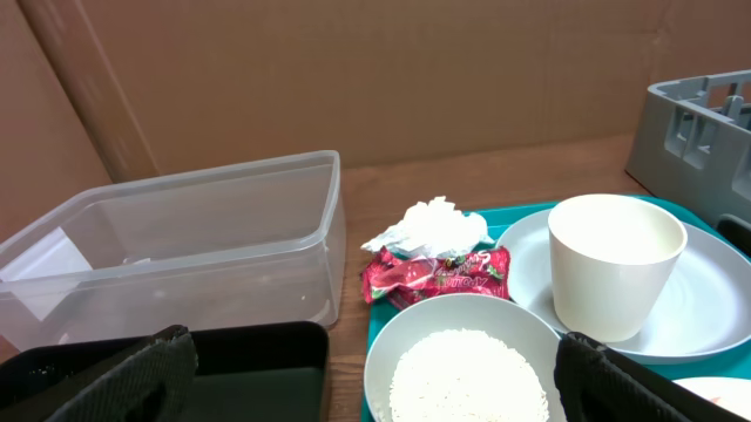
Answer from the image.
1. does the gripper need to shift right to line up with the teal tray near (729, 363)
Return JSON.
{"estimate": true}
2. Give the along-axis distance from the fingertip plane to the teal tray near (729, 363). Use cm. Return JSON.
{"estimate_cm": 10.4}
